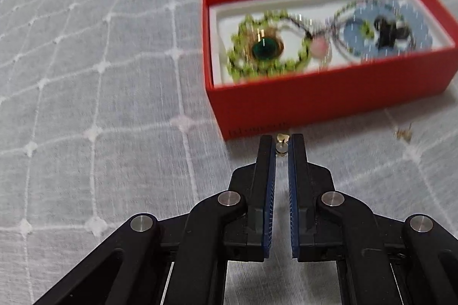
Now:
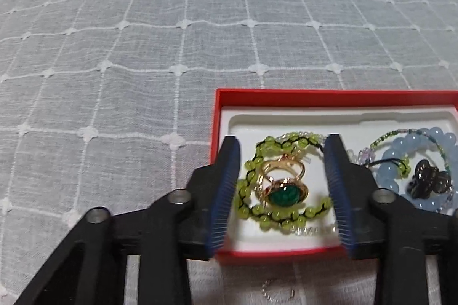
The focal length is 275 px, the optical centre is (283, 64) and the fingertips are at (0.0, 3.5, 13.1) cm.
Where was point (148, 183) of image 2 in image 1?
[157, 87]
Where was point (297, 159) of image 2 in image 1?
[272, 28]
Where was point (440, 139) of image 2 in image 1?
[397, 8]
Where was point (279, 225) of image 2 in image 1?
[265, 74]
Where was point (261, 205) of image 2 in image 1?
[248, 63]
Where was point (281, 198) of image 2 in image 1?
[262, 49]
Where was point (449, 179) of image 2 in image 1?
[409, 32]
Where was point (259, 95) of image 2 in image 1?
out of view
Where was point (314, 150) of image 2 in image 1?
[286, 24]
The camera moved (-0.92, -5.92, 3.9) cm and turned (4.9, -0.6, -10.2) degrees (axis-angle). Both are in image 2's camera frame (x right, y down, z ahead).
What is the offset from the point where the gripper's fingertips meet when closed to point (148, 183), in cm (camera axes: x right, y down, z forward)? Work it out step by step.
Same point in image 1: (157, 87)
Lens distortion: too large to triangulate
Estimated depth ≈ 14.9 cm
Right of the camera ≈ -8.7 cm
Down from the camera ≈ 7.6 cm
Offset = (right, down, depth) − fingertips = (-8.7, 7.6, 14.9) − (0.0, 3.5, 13.1) = (-8.7, 4.1, 1.8) cm
Between the fingers? no
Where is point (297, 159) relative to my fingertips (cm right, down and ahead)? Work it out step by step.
Same point in image 1: (272, 28)
Lens distortion: small
Corrected for the turn = (272, 28) rotated by (-4.9, 0.6, 10.2) degrees = (279, 50)
Shift in y = 50 − 159 = -109 px
Pixels from centre = 50 − 64 = -14 px
Depth = (focal length × move down − pixels from centre × move ahead) ÷ shift = (275 × (-5.92) − (-14) × 3.9) ÷ (-109) = (-1628 − (-54.6)) ÷ (-109) = -1573.4 ÷ (-109) = 14.4 cm
Right of the camera ≈ 0.7 cm
Down from the camera ≈ 5.2 cm
Offset = (right, down, depth) − fingertips = (0.7, 5.2, 14.4) − (0.0, 3.5, 13.1) = (0.7, 1.7, 1.3) cm
Between the fingers? no
